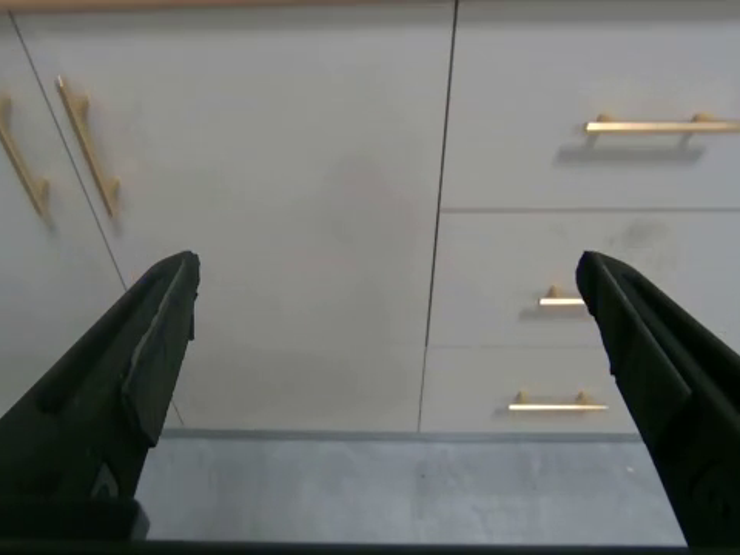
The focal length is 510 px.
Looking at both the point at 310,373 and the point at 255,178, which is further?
the point at 310,373

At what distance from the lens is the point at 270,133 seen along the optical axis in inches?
19.44

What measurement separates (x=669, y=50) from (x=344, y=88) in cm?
28.9

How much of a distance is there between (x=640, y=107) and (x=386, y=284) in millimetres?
324

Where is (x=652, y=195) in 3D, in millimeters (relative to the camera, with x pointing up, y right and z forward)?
(89, 305, 550)

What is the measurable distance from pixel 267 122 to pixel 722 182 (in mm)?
478

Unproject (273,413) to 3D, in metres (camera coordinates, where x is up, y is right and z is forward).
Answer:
(-0.221, -0.156, 0.816)

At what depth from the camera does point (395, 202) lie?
54.7 cm

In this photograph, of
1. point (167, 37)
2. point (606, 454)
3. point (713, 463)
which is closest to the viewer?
point (713, 463)

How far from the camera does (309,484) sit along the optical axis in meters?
0.879

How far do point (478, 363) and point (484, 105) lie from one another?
380 mm

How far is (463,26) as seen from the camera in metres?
0.430

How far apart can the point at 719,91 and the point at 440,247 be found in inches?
11.89

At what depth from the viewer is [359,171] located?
1.715 ft

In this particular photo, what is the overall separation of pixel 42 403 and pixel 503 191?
0.513 meters

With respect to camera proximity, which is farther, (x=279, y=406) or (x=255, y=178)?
(x=279, y=406)

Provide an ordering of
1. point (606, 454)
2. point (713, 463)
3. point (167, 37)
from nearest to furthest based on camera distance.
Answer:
1. point (713, 463)
2. point (167, 37)
3. point (606, 454)

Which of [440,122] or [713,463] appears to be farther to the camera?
[440,122]

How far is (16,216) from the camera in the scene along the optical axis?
1.851ft

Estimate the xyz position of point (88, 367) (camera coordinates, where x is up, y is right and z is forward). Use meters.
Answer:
(-0.016, -0.050, 0.088)

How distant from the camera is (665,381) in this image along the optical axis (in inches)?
3.72

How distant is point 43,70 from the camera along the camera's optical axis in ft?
1.482

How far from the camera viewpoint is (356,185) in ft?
1.747
